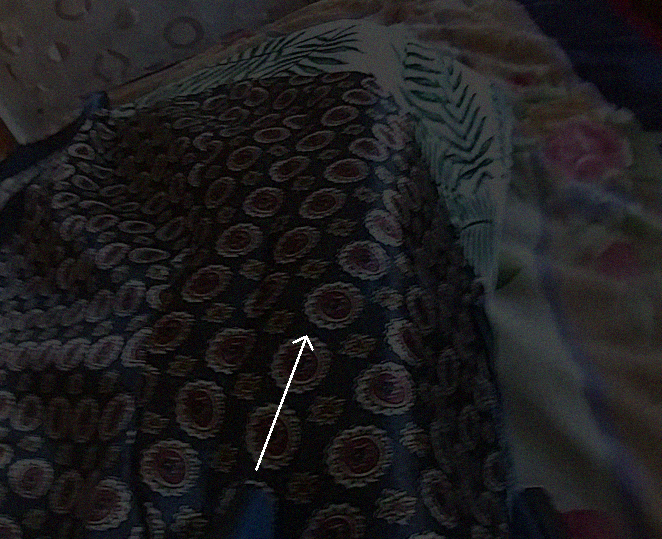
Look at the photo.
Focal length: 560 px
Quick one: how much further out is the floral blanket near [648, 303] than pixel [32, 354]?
8.9 inches
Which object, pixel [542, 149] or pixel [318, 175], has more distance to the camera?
pixel [542, 149]
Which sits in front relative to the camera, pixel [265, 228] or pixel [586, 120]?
pixel [265, 228]
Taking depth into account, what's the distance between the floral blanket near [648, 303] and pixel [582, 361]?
3.6 inches
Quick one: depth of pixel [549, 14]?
36.1 inches
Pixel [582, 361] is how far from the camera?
17.0 inches
